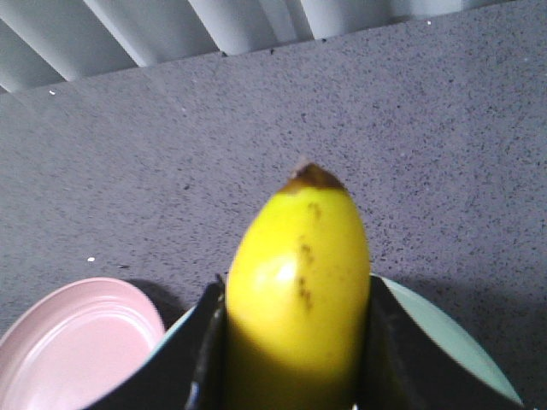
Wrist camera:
(1) Distance from point column 526, row 366 to the banana at column 300, row 281?
Solution: 223 mm
(2) Estimate the camera's range to the banana at column 300, row 281.
Solution: 85 mm
(3) How far back from the lens is point column 41, row 106?
Solution: 640 mm
(4) Is point column 91, row 15 at less than 400 mm from the camera?
Solution: no
(5) How far is point column 41, row 106 to point column 379, row 53?
Solution: 509 mm
